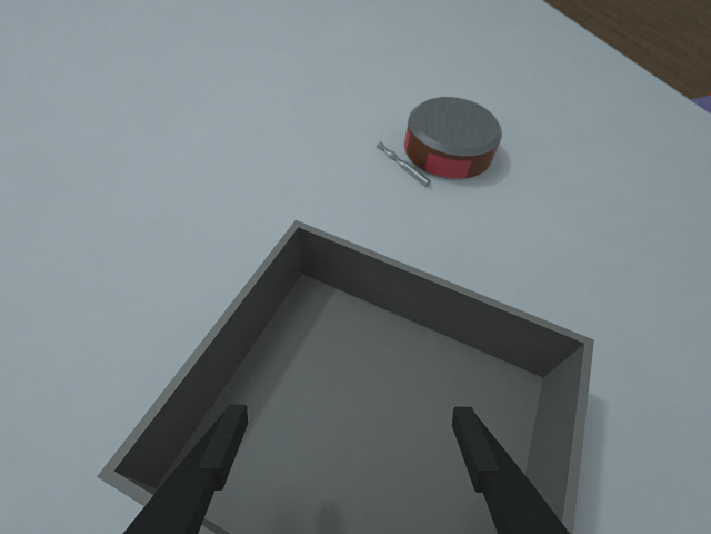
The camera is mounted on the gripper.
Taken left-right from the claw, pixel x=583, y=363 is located 12.0cm to the right.
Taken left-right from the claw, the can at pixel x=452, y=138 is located 8.6cm to the right.
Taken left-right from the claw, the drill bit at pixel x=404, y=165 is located 4.8cm to the right.
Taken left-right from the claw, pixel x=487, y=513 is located 7.1cm to the right.
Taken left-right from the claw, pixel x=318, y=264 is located 2.3cm to the left.
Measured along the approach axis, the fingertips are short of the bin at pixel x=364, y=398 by 7.1cm.
